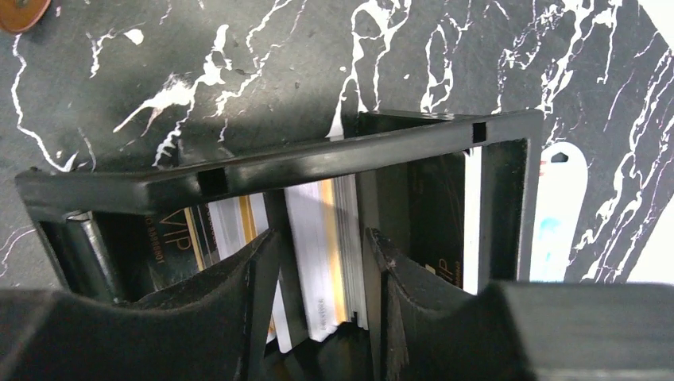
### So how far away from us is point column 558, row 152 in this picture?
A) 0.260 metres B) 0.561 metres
A

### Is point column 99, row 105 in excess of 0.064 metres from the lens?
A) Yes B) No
A

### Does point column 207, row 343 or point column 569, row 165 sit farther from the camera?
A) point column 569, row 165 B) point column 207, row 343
A

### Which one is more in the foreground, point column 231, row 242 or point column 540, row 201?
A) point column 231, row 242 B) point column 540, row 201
A

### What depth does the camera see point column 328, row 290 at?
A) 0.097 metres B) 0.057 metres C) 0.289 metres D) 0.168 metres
D

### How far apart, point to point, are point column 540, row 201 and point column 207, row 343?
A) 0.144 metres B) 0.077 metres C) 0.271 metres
C

